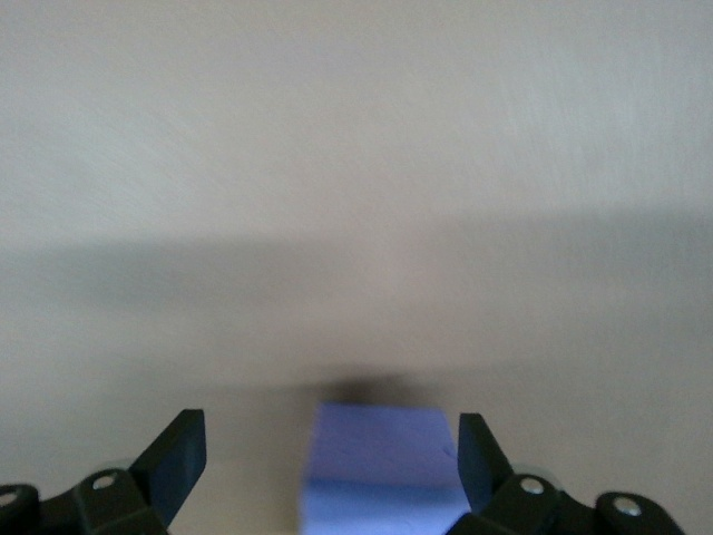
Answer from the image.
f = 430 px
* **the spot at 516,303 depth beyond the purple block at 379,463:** 3 cm
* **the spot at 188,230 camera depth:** 19 cm
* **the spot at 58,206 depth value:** 19 cm
